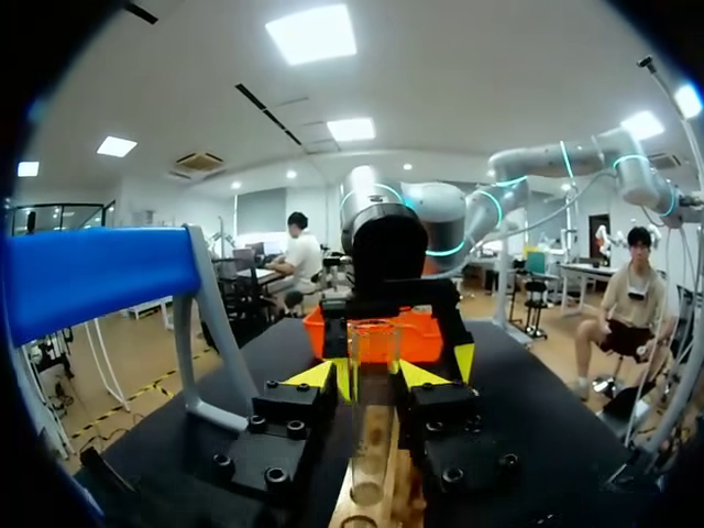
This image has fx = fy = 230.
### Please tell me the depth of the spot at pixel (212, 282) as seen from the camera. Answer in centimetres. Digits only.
21.1

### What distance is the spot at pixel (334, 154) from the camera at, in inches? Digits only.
140.3

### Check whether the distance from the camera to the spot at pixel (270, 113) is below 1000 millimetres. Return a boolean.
False

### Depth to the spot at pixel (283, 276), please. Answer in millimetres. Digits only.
2414

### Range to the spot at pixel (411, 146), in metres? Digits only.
3.420

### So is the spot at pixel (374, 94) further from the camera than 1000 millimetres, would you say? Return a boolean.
True

